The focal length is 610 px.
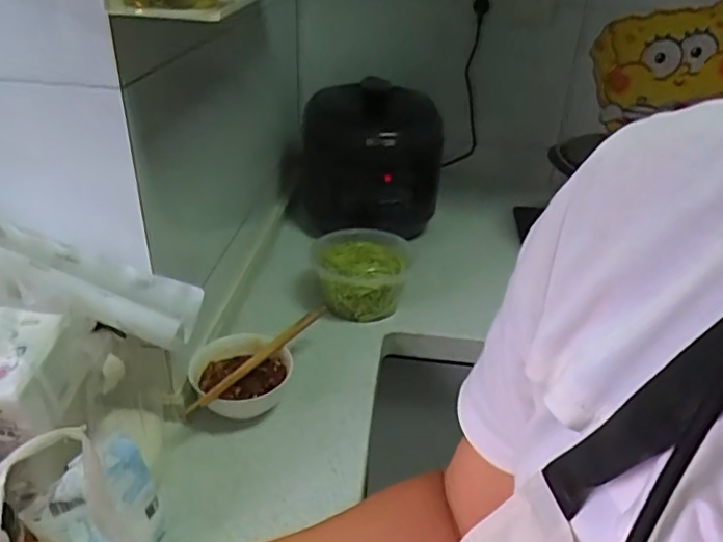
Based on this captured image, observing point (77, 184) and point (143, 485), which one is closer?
point (143, 485)

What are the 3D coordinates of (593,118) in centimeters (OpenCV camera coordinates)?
(51.1, -33.5, 133.3)

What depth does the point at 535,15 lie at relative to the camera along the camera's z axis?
49.00 inches

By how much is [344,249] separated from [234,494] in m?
0.444

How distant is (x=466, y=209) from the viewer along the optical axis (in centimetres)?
133.0

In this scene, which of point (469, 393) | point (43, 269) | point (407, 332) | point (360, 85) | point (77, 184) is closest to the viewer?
point (469, 393)

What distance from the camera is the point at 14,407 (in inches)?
19.10

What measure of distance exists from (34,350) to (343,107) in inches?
31.13

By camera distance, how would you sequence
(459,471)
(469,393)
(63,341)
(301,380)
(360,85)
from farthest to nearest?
(360,85) → (301,380) → (63,341) → (459,471) → (469,393)

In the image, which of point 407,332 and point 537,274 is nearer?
point 537,274

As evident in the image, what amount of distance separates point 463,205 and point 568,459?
1.125 metres

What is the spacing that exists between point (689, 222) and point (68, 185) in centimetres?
73.4

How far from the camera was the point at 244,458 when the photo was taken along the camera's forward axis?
0.732 metres

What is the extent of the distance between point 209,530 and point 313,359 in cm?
29.1

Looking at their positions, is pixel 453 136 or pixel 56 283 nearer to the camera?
pixel 56 283

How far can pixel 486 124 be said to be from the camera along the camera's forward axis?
1308mm

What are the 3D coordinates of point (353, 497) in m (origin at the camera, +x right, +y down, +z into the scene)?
(-0.009, 0.259, 0.692)

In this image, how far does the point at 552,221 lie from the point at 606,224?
2.9 cm

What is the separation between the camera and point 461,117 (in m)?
1.280

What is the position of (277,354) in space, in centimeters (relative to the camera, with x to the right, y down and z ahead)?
(-11.0, 11.0, 79.4)

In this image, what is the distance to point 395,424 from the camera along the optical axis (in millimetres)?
1012

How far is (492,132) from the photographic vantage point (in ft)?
4.324

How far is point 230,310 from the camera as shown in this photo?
971 mm
